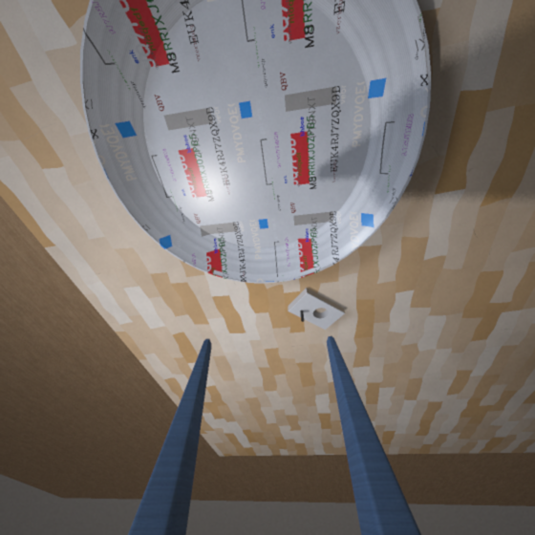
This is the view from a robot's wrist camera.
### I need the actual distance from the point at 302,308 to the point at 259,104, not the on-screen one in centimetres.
22.7 cm.

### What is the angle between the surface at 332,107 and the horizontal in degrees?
0 deg.

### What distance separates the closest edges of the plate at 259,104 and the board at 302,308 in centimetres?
4.2 cm.

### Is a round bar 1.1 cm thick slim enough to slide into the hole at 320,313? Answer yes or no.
Yes.

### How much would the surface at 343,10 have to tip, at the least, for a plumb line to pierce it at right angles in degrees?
35 deg.

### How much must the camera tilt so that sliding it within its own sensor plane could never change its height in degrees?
35 deg.

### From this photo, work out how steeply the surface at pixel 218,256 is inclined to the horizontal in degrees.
37 deg.

